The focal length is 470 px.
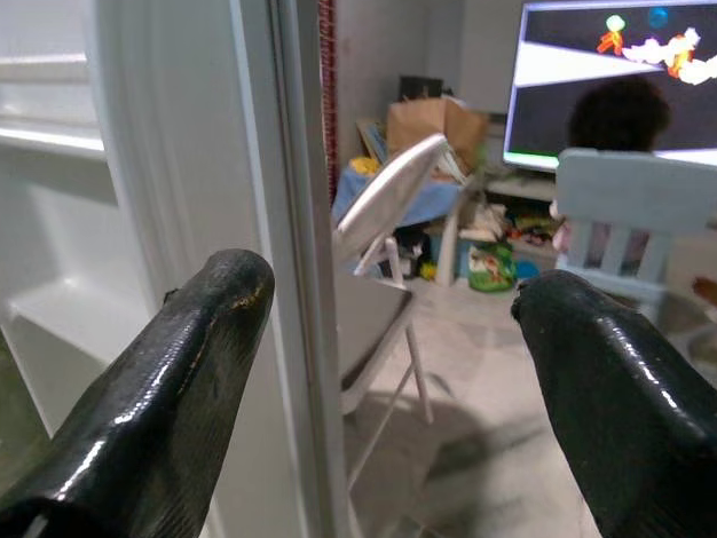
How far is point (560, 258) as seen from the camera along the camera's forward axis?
1.44 m

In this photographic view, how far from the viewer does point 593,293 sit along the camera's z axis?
0.273 feet

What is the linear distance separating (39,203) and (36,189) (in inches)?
0.60

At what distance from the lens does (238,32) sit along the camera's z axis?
0.849 ft

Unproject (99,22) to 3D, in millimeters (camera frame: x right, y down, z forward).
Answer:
(-126, -120, 222)

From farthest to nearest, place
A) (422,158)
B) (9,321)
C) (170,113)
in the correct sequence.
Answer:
(422,158), (9,321), (170,113)

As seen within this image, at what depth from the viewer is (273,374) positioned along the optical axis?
0.37 m

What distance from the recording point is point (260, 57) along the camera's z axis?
265mm

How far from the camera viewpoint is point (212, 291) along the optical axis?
0.08 metres

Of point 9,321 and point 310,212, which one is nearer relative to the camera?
point 310,212

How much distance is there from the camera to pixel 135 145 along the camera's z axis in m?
0.25

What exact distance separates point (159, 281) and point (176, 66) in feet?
0.41

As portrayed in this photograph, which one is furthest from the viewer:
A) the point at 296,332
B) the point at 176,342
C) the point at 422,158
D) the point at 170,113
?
the point at 422,158

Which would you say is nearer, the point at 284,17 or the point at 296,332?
the point at 284,17

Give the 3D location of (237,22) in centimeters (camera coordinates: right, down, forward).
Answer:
(-6.8, -13.8, 25.6)

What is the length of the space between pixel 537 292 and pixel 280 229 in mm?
240

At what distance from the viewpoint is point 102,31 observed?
224 millimetres

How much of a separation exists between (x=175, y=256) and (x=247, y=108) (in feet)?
0.33

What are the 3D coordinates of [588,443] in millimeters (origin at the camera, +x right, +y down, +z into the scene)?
(37, 28, 75)

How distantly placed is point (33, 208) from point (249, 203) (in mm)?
331

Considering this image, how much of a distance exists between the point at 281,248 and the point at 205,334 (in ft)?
0.84

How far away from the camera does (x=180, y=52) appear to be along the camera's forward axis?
251mm

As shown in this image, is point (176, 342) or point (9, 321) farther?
point (9, 321)
